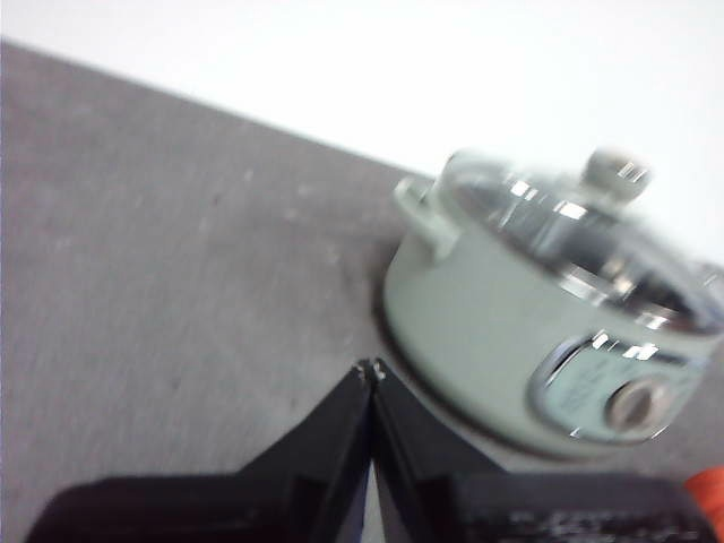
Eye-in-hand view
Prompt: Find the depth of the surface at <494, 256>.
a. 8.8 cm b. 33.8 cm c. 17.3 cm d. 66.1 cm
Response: b.

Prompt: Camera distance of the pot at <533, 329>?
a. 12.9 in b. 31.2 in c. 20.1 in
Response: a.

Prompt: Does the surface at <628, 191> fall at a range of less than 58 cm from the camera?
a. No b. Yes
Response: b.

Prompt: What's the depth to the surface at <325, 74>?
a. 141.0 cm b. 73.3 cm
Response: b.

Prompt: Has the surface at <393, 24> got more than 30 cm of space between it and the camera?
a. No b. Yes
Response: b.

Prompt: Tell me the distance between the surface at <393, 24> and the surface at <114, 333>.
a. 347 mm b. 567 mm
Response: b.

